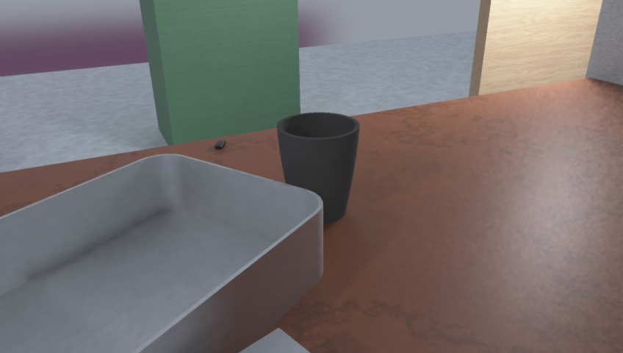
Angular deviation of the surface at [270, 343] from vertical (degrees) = 90 deg
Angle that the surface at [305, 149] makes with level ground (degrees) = 87 deg
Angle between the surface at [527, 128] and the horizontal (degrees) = 0 deg
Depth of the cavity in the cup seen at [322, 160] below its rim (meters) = 0.098 m
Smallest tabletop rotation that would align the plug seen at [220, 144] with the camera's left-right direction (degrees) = 85 deg
